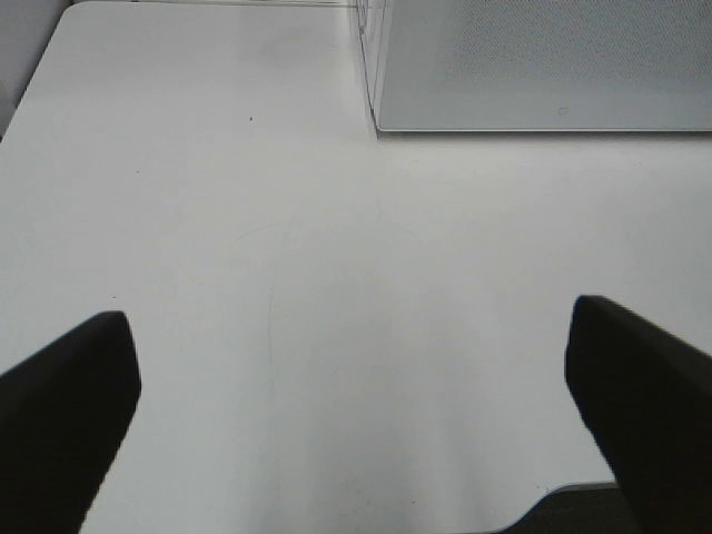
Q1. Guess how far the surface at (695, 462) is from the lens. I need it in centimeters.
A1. 8.3

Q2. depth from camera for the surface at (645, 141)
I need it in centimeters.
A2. 53.2

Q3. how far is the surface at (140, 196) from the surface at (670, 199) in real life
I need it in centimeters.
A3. 45.1

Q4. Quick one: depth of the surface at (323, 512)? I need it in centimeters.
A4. 29.8

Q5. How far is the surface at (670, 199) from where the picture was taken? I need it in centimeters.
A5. 47.9

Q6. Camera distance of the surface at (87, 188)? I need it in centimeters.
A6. 46.2

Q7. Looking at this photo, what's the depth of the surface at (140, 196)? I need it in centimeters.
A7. 45.9

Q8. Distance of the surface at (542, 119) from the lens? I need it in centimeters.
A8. 51.0

